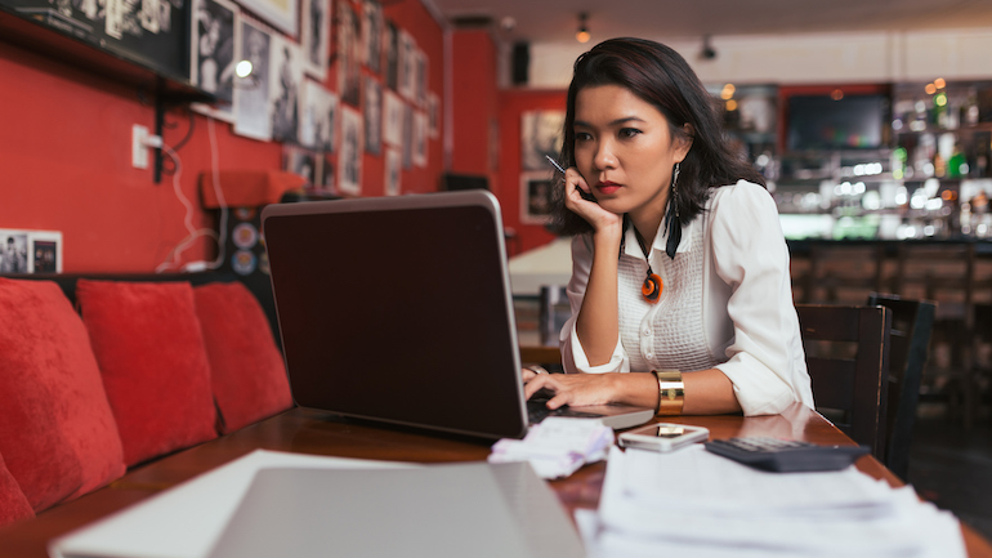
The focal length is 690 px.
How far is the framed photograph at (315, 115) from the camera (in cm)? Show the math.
Endpoints: (319, 84), (315, 150)
Real size: about 33.8 cm
Apparent size = sqrt((319 - 315)^2 + (150 - 84)^2) = 66 px
Depth = focal length * real size / apparent size = 690 * 33.8 / 66 = 353.4 cm
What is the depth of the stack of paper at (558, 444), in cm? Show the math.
Endpoints: (492, 446), (611, 446)
Real size: about 11.1 cm
Apparent size = 611 - 492 = 119 px
Depth = focal length * real size / apparent size = 690 * 11.1 / 119 = 64.4 cm
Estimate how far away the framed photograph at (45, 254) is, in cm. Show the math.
Endpoints: (45, 231), (45, 273)
Real size: about 11.5 cm
Apparent size = 273 - 231 = 42 px
Depth = focal length * real size / apparent size = 690 * 11.5 / 42 = 188.9 cm
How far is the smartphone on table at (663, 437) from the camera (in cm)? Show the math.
Endpoints: (617, 437), (708, 437)
Real size: about 8.9 cm
Apparent size = 708 - 617 = 91 px
Depth = focal length * real size / apparent size = 690 * 8.9 / 91 = 67.5 cm
